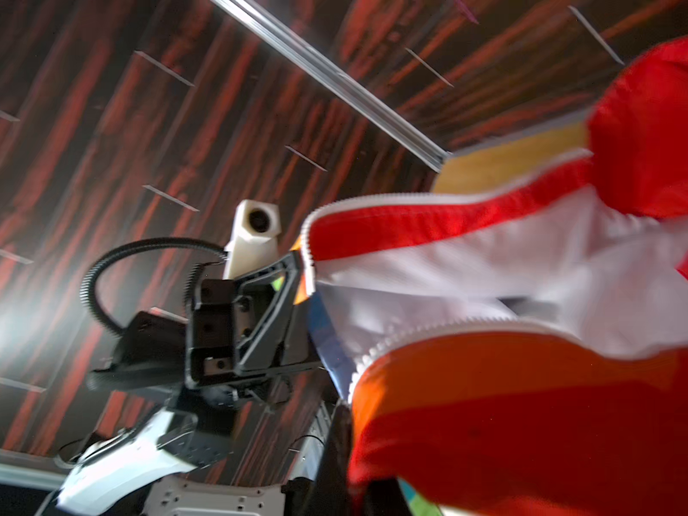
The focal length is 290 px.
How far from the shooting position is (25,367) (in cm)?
61.3

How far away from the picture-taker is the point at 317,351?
0.661ft

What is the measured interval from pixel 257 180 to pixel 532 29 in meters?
0.582

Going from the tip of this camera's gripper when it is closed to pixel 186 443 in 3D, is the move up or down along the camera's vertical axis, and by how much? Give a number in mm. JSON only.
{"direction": "down", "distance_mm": 127}

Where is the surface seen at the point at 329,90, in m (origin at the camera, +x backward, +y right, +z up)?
(-0.741, -0.036, 0.404)

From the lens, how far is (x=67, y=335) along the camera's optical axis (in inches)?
24.74

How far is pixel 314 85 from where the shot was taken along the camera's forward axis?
0.729 m

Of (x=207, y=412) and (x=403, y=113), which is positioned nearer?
(x=207, y=412)

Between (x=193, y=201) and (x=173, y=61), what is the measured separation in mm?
284

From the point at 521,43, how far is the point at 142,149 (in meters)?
0.732

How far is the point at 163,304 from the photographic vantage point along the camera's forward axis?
0.674 metres

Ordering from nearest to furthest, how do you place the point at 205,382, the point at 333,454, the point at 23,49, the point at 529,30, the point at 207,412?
the point at 333,454, the point at 205,382, the point at 207,412, the point at 529,30, the point at 23,49

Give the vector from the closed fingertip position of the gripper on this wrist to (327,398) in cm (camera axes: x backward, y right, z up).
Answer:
(-72.5, -4.8, -32.2)

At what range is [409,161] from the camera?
2.726ft

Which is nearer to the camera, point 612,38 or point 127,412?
point 612,38

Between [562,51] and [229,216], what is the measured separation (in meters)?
0.680

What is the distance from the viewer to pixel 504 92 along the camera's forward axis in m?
0.510

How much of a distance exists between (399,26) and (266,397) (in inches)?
22.12

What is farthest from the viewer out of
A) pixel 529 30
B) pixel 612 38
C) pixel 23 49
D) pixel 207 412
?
pixel 23 49

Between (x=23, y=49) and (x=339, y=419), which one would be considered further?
(x=23, y=49)

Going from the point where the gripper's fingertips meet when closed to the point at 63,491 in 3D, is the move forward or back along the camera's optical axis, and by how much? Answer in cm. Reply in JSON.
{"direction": "forward", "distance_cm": 26.6}

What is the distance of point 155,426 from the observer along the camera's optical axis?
32.6 cm

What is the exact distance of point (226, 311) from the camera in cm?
22.0

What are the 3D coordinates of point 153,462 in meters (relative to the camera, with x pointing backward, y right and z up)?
(-0.333, -0.215, -0.216)

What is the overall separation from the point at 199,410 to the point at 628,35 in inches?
24.75

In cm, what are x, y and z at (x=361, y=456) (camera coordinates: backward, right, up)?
(-7.0, 0.4, -4.5)

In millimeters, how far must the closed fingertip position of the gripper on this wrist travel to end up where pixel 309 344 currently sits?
124
